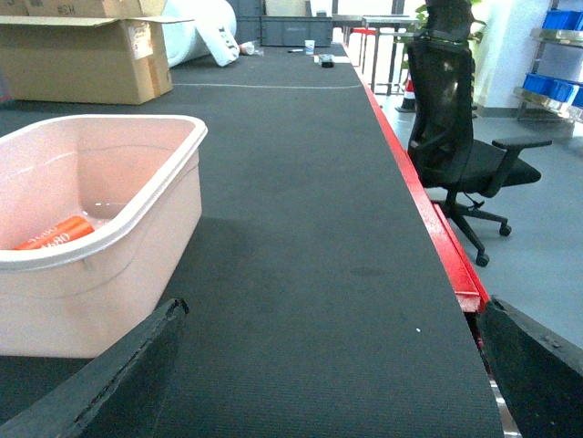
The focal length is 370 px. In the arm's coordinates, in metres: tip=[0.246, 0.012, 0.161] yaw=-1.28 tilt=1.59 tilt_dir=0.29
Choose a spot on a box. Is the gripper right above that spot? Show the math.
Box: at (110, 265)
Going straight down, the gripper lands: below the picture
Error right in the picture ~ -0.155 m
Error up in the picture ~ 0.154 m
Picture right, in the arm's axes = (cos(yaw), sin(yaw)) = (cos(-1.28), sin(-1.28)) = (0.287, -0.958)
Picture up, in the arm's axes = (-sin(yaw), cos(yaw)) = (0.958, 0.287)
Move = error right * picture right + error up * picture up = -0.155 * (0.287, -0.958) + 0.154 * (0.958, 0.287) = (0.103, 0.193) m
New position = tip + move = (0.246, 0.012) + (0.103, 0.193) = (0.349, 0.205) m
Distance to move = sqrt(0.103**2 + 0.193**2) = 0.219 m
Lined up (within 0.02 m)? 0.219 >= 0.02, so no
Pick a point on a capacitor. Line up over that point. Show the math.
Capacitor: at (54, 234)
Going straight down, the gripper lands: below the picture
Error right in the picture ~ -0.304 m
Error up in the picture ~ 0.296 m
Picture right, in the arm's axes = (cos(yaw), sin(yaw)) = (cos(-1.28), sin(-1.28)) = (0.287, -0.958)
Picture up, in the arm's axes = (-sin(yaw), cos(yaw)) = (0.958, 0.287)
Move = error right * picture right + error up * picture up = -0.304 * (0.287, -0.958) + 0.296 * (0.958, 0.287) = (0.196, 0.376) m
New position = tip + move = (0.246, 0.012) + (0.196, 0.376) = (0.442, 0.388) m
Distance to move = sqrt(0.196**2 + 0.376**2) = 0.424 m
Already lined up (within 0.02 m)? 0.424 >= 0.02, so no
